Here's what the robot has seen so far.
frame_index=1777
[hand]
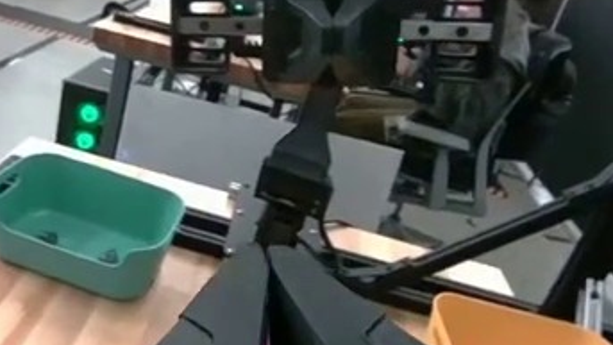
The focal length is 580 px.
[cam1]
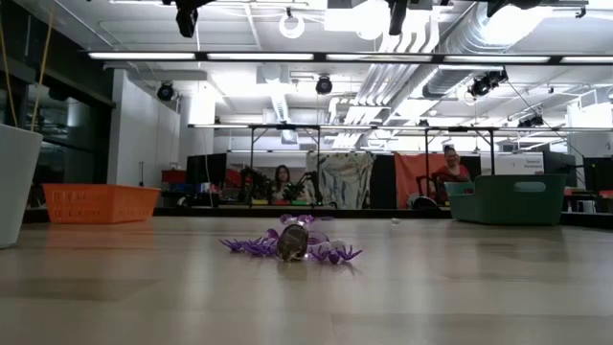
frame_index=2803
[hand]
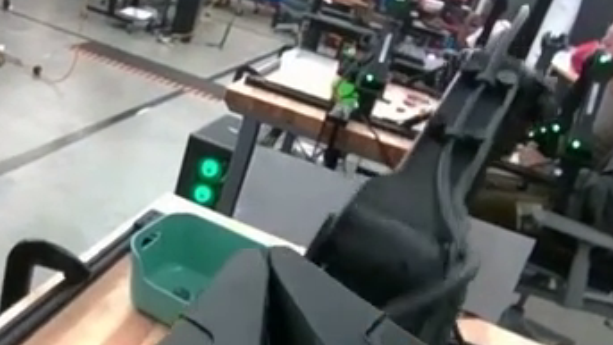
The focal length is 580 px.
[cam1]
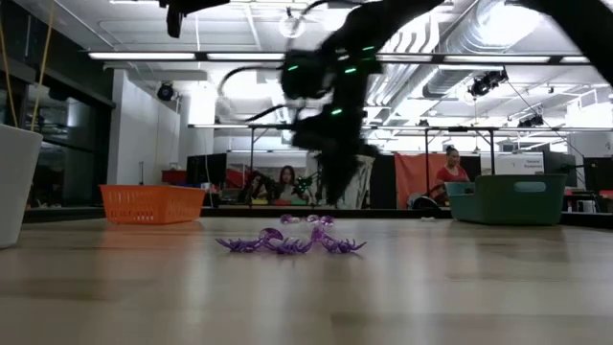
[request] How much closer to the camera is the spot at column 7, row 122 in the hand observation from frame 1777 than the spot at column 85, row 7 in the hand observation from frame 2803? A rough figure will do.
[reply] 3.1 meters
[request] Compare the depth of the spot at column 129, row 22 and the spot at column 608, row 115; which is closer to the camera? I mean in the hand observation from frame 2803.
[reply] the spot at column 608, row 115
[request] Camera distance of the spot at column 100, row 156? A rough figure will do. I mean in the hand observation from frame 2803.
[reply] 3.1 meters
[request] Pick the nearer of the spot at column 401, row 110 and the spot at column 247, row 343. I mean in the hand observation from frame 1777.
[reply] the spot at column 247, row 343
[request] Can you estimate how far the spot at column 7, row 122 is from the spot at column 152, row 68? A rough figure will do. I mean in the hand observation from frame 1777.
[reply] 1.4 meters
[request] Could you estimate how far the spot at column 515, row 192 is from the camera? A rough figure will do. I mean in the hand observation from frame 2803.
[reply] 2.0 meters
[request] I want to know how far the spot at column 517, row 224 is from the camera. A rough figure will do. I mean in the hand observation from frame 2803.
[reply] 1.9 meters
